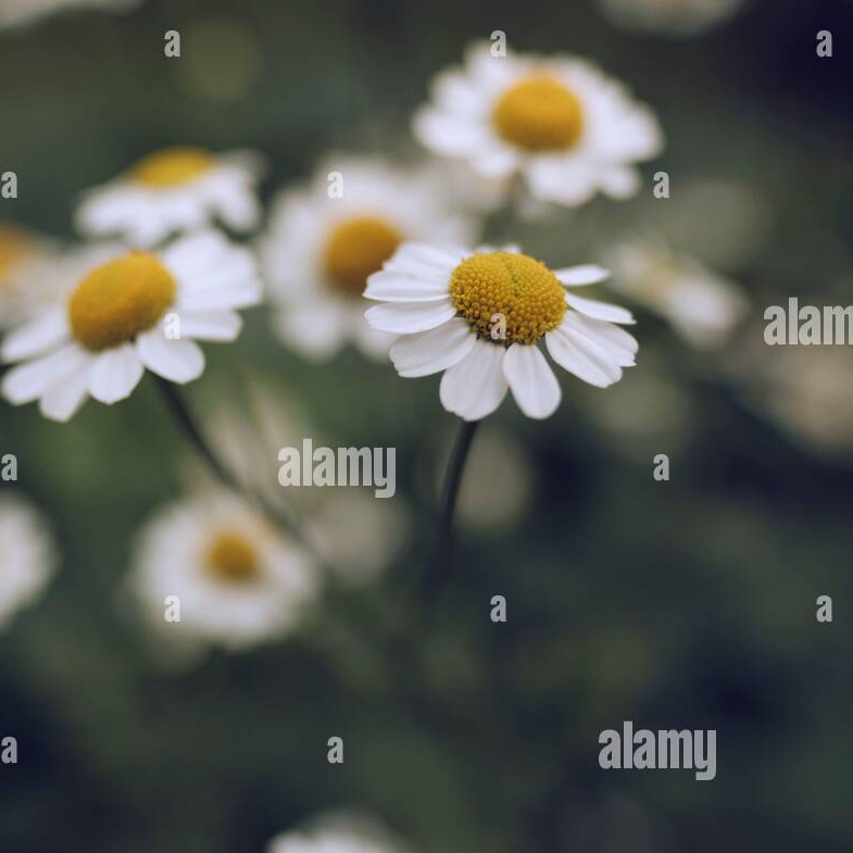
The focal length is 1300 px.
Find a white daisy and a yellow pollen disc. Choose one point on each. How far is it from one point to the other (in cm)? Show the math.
White daisy: at (497, 325), depth: about 9.4 cm
Yellow pollen disc: at (507, 297), depth: about 9.4 cm
Offset in the image plane: about 0.2 cm
Depth offset = 9.4 - 9.4 = 0.0 cm
Distance = sqrt(offset in the image plane^2 + depth offset^2) = sqrt(0.2^2 + 0.0^2) = 0.2 cm
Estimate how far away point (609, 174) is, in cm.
11.3
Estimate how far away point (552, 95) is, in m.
0.115
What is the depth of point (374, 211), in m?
0.129
